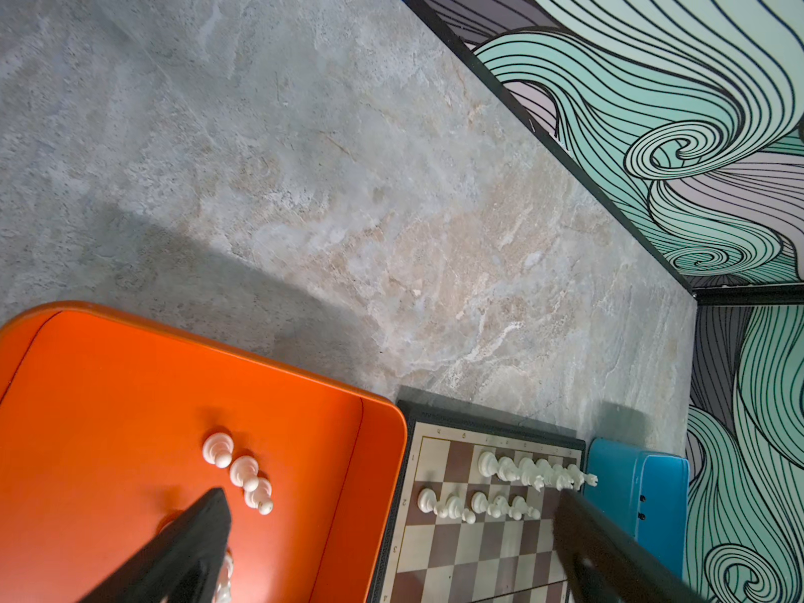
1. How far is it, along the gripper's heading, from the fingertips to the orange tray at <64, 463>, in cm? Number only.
5.4
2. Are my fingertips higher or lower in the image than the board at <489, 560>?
higher
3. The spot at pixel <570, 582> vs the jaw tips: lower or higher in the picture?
lower
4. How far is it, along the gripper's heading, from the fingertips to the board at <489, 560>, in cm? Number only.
12.0
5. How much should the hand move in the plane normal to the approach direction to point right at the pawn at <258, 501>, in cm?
left: 7.5 / down: 9.2
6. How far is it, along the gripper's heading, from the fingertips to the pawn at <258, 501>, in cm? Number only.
6.8
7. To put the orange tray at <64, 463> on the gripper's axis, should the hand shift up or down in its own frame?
down
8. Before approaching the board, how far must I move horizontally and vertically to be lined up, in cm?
right: 9.3 / down: 24.3
